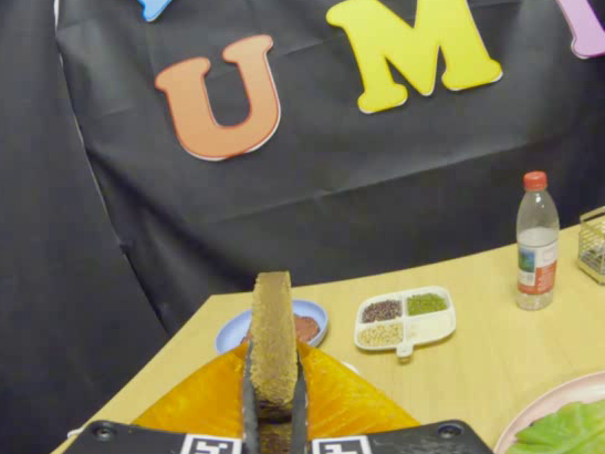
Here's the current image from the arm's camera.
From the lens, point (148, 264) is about 0.946m away.
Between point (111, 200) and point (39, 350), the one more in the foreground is point (39, 350).
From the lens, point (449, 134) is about 0.755m away.
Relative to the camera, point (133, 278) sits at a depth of 0.942m.
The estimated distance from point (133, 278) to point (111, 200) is 0.263m.
